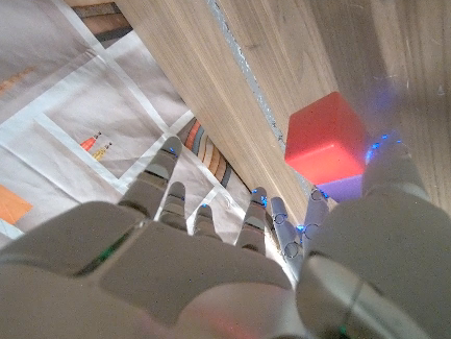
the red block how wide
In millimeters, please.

56 mm

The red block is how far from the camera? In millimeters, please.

145 mm

